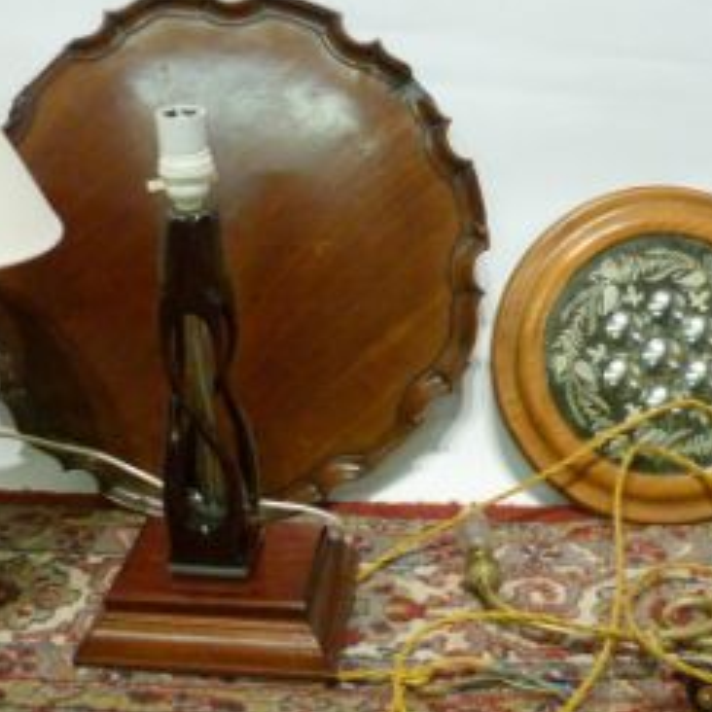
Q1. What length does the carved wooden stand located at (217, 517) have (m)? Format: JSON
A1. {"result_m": 0.40}

